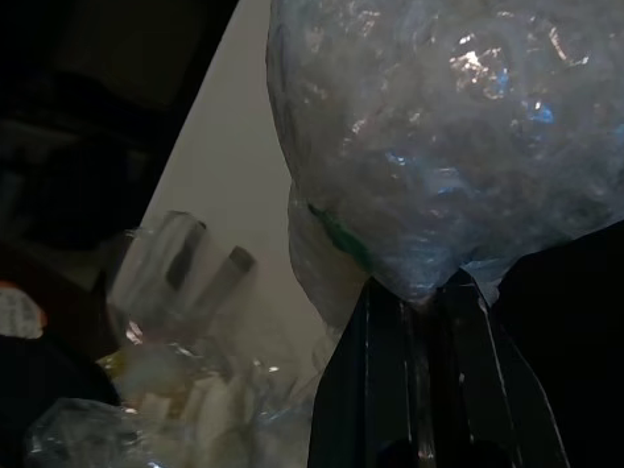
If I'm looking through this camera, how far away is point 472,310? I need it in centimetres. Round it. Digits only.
8
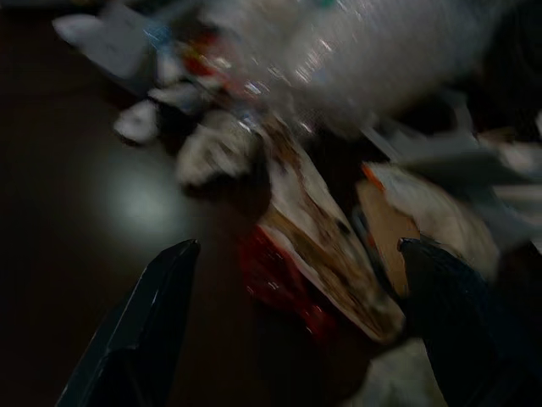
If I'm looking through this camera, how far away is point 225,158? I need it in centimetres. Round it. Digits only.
20
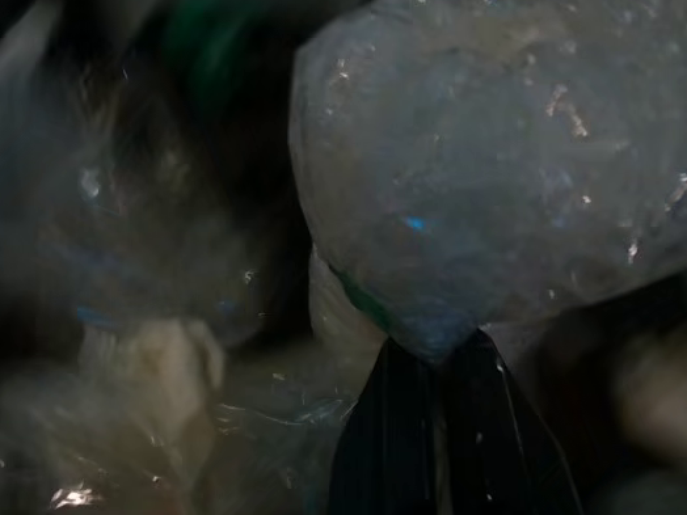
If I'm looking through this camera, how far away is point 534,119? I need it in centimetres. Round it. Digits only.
8
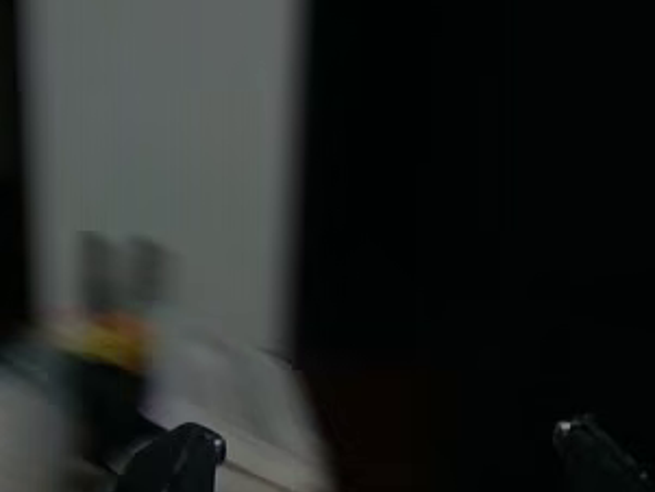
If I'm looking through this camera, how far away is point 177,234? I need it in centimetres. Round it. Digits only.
90
